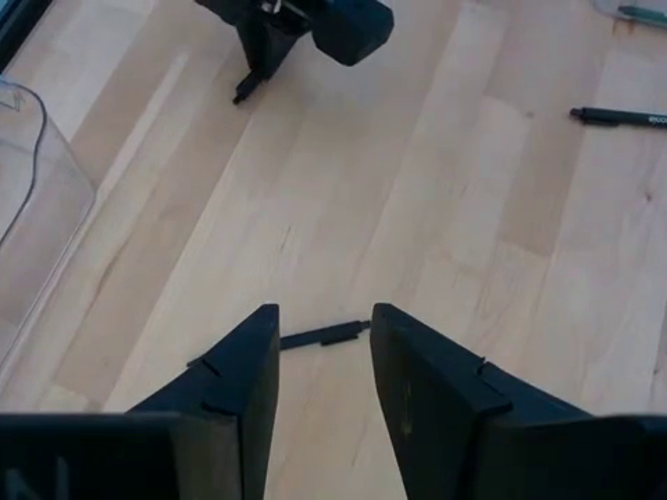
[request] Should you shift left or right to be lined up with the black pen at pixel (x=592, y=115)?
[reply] Right.
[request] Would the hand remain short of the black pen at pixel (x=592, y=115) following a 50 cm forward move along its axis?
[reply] No.
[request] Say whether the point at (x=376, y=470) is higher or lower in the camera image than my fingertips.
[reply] Lower.
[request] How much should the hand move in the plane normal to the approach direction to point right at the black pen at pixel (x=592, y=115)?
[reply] Right 26.5 cm, up 3.6 cm.
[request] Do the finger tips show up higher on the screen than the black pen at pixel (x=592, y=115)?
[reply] No.
